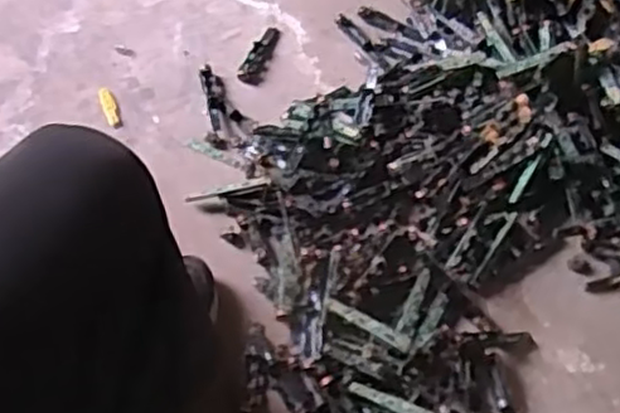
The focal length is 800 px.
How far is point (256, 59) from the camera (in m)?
1.11
